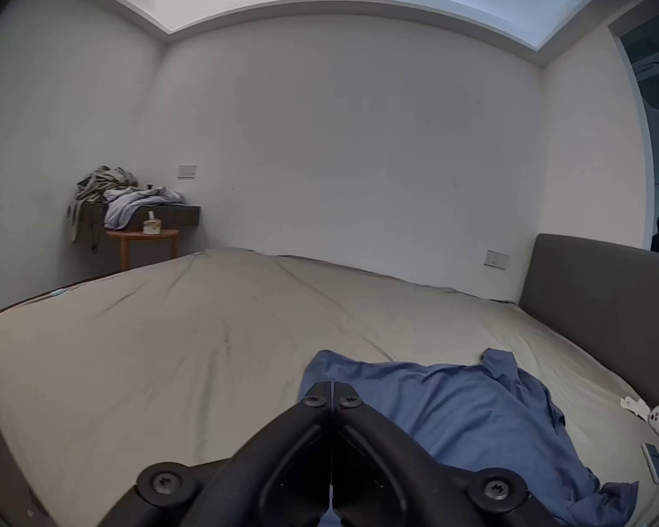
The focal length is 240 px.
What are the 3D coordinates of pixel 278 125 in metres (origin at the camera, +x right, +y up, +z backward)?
(-0.324, 0.881, -1.378)

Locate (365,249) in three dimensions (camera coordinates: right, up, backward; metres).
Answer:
(0.212, 0.086, -1.433)

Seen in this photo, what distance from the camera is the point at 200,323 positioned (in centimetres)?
54.4

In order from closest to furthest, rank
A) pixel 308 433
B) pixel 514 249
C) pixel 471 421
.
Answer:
pixel 308 433
pixel 471 421
pixel 514 249

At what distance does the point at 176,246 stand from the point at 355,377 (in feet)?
4.30

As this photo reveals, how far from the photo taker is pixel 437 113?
47.68 inches

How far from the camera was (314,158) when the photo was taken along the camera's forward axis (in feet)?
4.54

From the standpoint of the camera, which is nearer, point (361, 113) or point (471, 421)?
point (471, 421)

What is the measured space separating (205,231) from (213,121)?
80.7 cm

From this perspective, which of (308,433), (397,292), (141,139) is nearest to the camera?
(308,433)

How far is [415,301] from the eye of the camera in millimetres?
1040

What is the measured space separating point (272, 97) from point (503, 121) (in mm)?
1518

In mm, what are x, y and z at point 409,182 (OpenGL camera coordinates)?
(465, 476, -1321)

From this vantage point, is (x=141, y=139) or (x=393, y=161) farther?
(x=141, y=139)

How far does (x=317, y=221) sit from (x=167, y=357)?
1.17 metres

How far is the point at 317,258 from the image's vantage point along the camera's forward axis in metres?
1.49

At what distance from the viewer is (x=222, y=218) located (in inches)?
60.73

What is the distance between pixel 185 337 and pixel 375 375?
427 millimetres

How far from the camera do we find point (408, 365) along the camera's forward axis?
502 millimetres

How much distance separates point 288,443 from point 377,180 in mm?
1428

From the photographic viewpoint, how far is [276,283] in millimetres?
968

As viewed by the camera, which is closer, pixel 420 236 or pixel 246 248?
pixel 420 236

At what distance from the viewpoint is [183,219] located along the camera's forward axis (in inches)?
54.77
